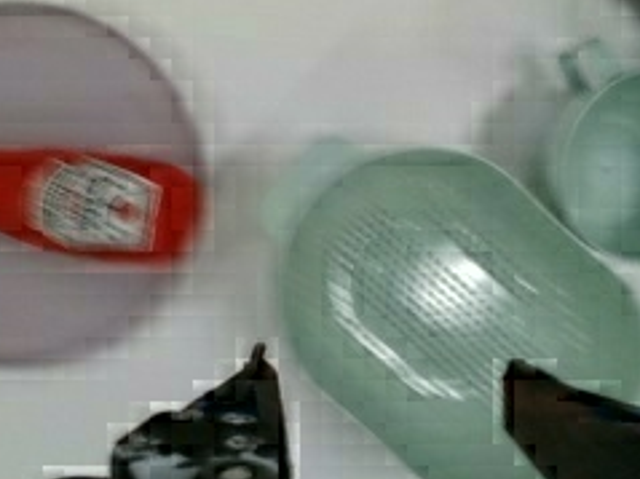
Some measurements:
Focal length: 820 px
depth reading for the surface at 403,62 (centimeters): 59.2
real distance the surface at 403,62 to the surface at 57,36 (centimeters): 24.0
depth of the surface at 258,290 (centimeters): 57.7
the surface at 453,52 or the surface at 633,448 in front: surface at 633,448
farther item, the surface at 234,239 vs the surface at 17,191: surface at 234,239
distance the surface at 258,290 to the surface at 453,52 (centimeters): 21.7
